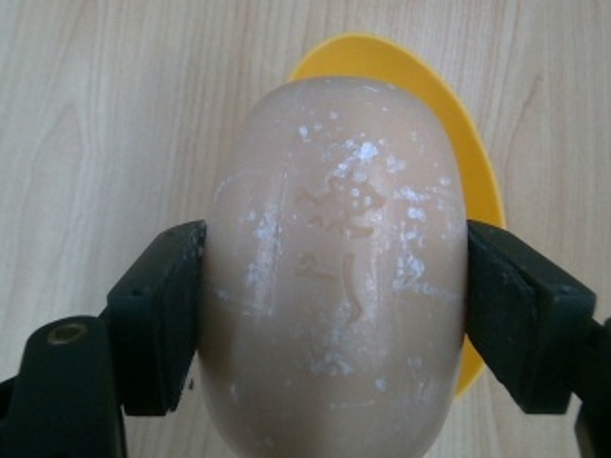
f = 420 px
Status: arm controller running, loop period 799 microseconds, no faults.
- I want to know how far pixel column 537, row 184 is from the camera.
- around 20.0 cm
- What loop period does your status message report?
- The reported loop period is 799 microseconds.
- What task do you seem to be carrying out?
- Picking up or placing a bar of soap
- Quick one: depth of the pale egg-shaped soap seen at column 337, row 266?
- around 7.2 cm
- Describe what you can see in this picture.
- A black gripper holds a pale, rounded bar of soap with engraved markings above a yellow dish on a light wood-grain surface.
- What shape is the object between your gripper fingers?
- A rounded oval
